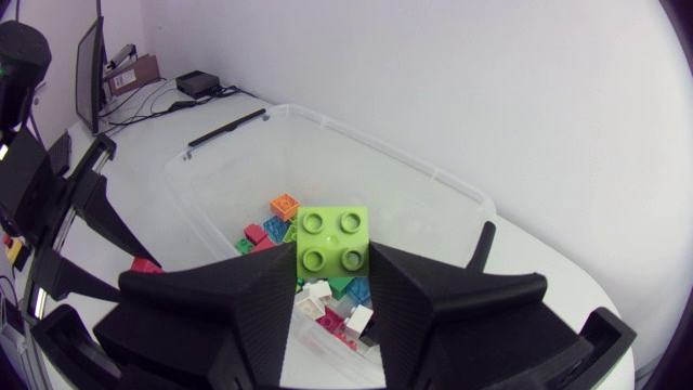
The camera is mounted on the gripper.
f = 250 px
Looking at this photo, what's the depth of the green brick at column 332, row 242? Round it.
10 centimeters

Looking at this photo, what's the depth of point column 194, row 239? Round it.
34 centimeters

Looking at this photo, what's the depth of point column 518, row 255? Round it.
35 centimeters

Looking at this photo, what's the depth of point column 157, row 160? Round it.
49 centimeters

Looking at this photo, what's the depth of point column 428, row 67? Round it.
40 centimeters

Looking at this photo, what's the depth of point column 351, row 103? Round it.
56 centimeters

